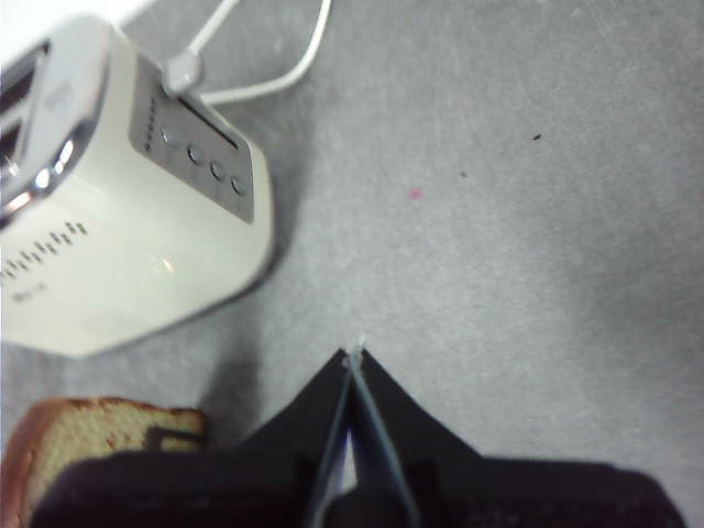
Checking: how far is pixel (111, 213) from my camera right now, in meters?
Its depth is about 0.280 m.
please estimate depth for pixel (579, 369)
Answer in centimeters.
Around 26.2 cm.
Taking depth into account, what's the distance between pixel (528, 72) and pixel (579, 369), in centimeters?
That's roughly 20.7 cm.
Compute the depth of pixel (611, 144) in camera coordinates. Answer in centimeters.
I'd say 29.9 cm.
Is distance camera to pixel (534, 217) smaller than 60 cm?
Yes.
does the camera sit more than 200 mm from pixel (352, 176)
Yes.
